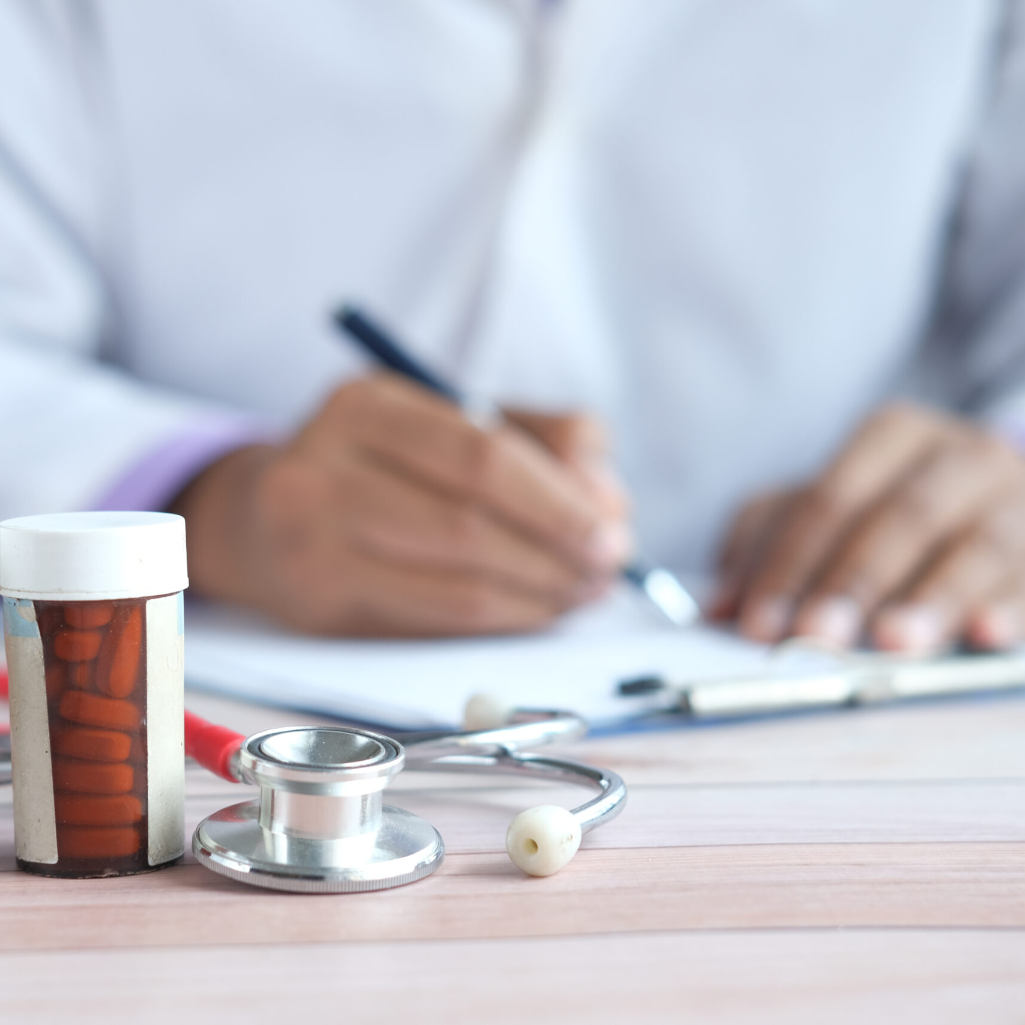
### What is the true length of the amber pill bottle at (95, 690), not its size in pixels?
0.063 metres

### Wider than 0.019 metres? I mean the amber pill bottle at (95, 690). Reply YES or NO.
YES

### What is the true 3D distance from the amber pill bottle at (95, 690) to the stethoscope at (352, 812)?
0.049 metres

